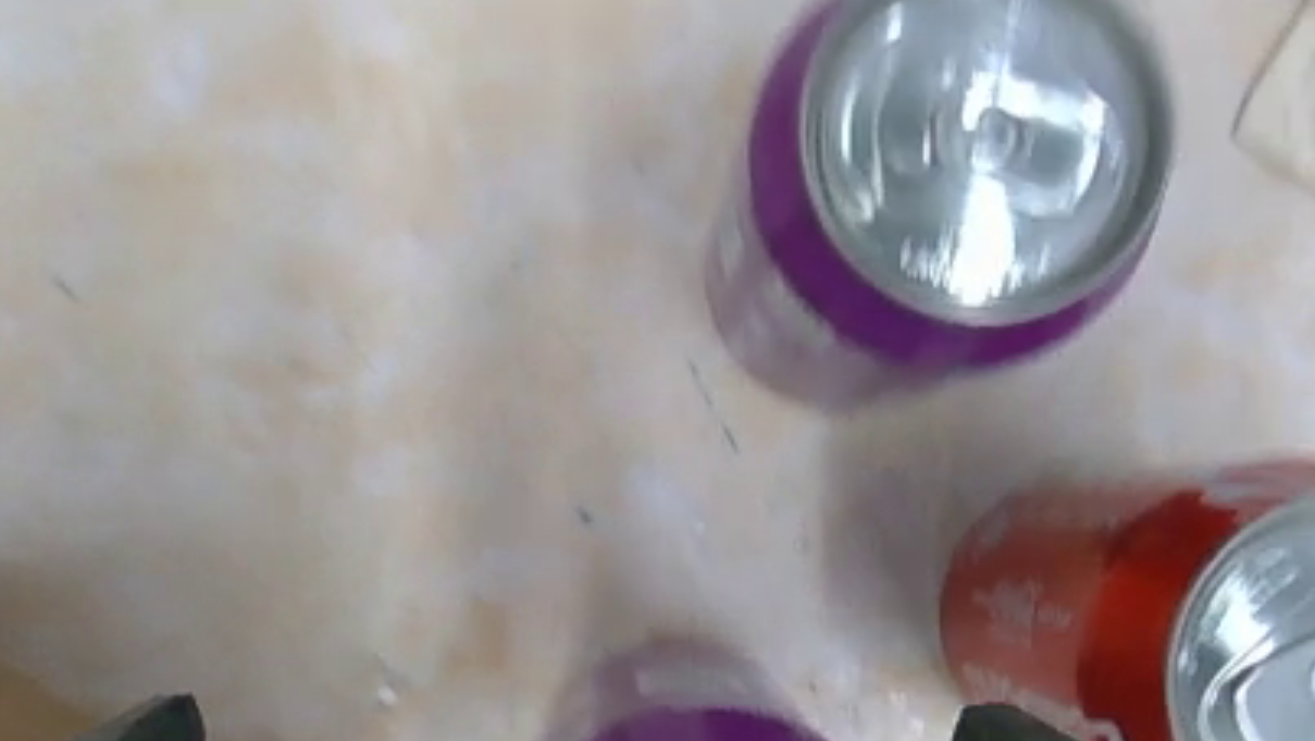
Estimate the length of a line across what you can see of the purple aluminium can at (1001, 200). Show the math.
Real span ≈ 5.9 cm
Opposite edges: (753, 123), (1143, 244)
Apparent span = √((1143 - 753)² + (244 - 123)²) = 408 px
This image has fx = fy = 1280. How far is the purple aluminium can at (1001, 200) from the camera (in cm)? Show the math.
Distance from the camera = focal length × real span / apparent span = 1280 × 5.9 / 408 = 18.5 cm
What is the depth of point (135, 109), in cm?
29.5
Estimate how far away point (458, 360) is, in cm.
29.7
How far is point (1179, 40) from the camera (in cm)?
29.5
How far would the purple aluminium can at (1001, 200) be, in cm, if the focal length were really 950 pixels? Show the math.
Distance from the camera = focal length × real span / apparent span = 950 × 5.9 / 408 = 13.7 cm
